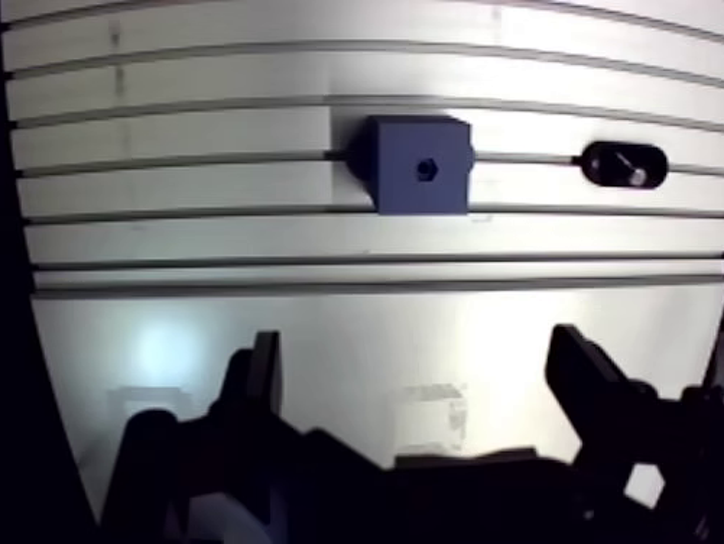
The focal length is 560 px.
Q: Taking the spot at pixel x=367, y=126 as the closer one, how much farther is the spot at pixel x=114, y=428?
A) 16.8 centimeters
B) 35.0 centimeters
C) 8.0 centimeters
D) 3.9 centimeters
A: C
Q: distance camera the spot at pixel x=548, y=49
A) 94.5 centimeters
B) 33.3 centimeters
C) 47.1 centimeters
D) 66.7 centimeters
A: C
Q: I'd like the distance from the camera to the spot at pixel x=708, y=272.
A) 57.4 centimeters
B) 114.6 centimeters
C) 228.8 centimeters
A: A
